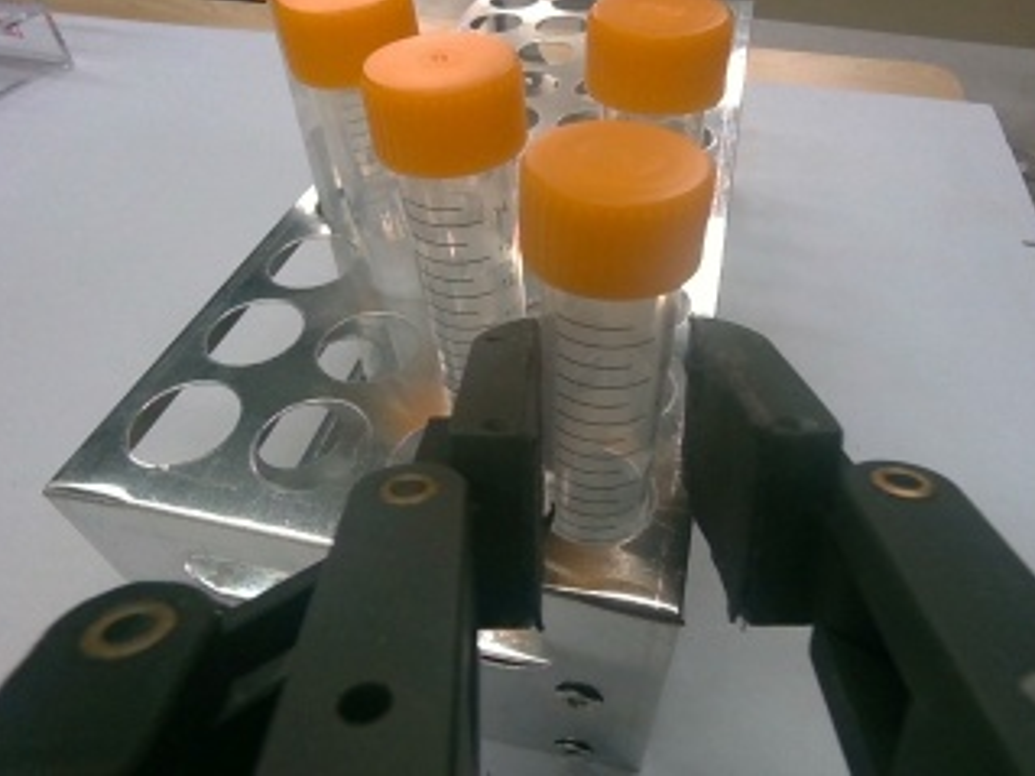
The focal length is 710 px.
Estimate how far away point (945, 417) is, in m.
0.221
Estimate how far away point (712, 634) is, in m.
0.172
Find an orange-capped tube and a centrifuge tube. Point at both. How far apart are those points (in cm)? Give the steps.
Orange-capped tube: at (657, 37), depth ≈ 9.5 cm
Centrifuge tube: at (618, 176), depth ≈ 6.1 cm
Gap in the image plane ≈ 3.0 cm
Depth gap = 9.5 - 6.1 = 3.4 cm
Distance = √(gap in the image plane² + depth gap²) = √(3.0² + 3.4²) = 4.5 cm
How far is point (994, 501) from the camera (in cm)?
19.9
